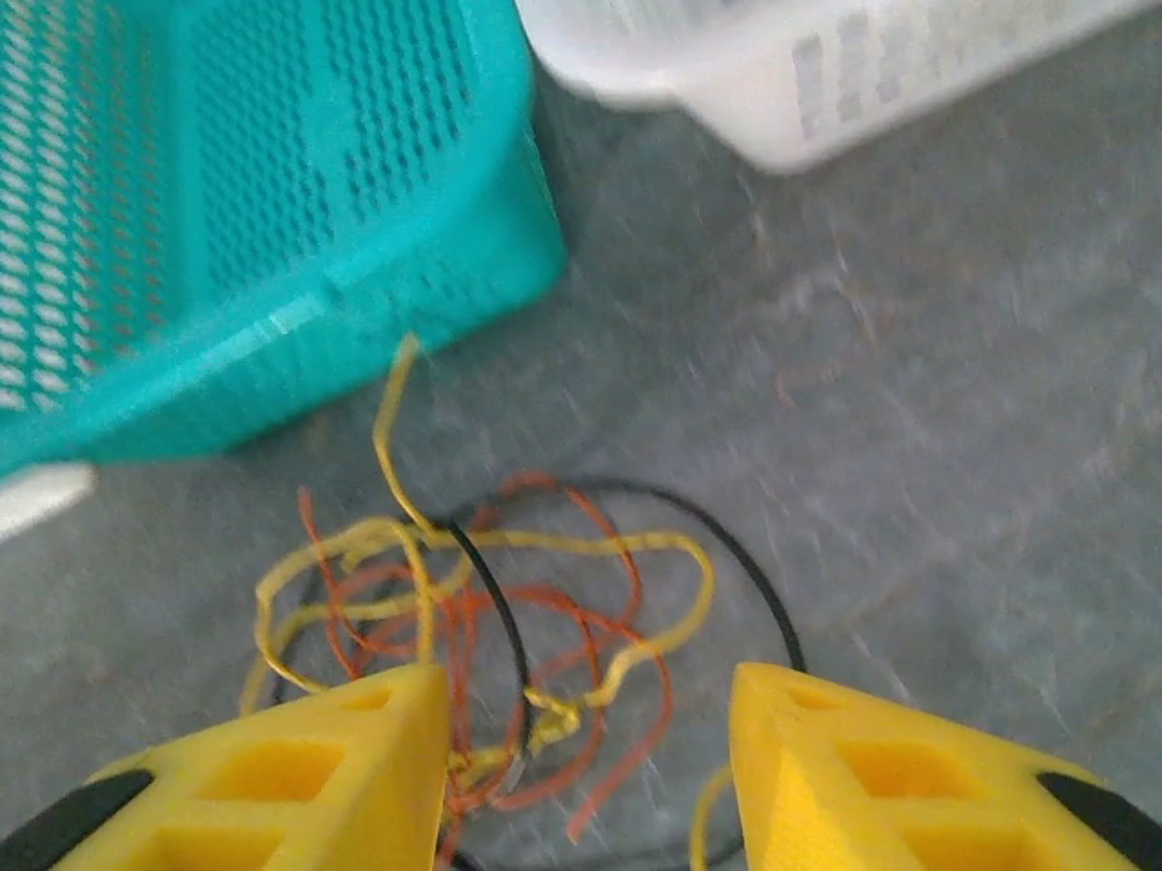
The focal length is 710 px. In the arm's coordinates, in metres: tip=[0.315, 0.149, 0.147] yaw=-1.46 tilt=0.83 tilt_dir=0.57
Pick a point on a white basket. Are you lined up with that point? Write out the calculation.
White basket: at (797, 73)
Spot straight below the gripper: (787, 655)
Offset right in the image ≈ 0.028 m
Offset up in the image ≈ 0.132 m
Image right, in the arm's axes = (cos(yaw), sin(yaw)) = (cos(-1.46), sin(-1.46)) = (0.111, -0.994)
Image up, in the arm's axes = (-sin(yaw), cos(yaw)) = (0.994, 0.111)
Move = offset right × image right + offset up × image up = 0.028 × (0.111, -0.994) + 0.132 × (0.994, 0.111) = (0.134, -0.013) m
Goal = tip + move = (0.315, 0.149) + (0.134, -0.013) = (0.449, 0.136) m
Length of the move = √(0.134² + (-0.013)²) = 0.135 m
Lined up (within 0.02 m)? 0.135 ≥ 0.02, so no
